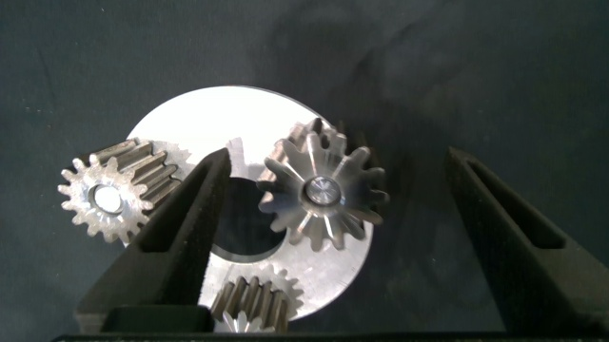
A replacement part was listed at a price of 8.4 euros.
**Question:** Tell me the distance from the viewpoint to pixel (464, 262). (in millimetres) Number only.
**Answer:** 166

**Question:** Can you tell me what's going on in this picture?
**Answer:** Metal gears sit on and around a shiny round plate with a hole in it, on a dark surface, with dark gripper fingers in the foreground.

**Question:** What distance is pixel (164, 297) from the camera at (millimetres)? Number only.
**Answer:** 68

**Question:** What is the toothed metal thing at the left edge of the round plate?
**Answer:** A gear

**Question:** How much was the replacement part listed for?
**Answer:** 8.4 euros

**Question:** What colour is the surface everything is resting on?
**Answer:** Black

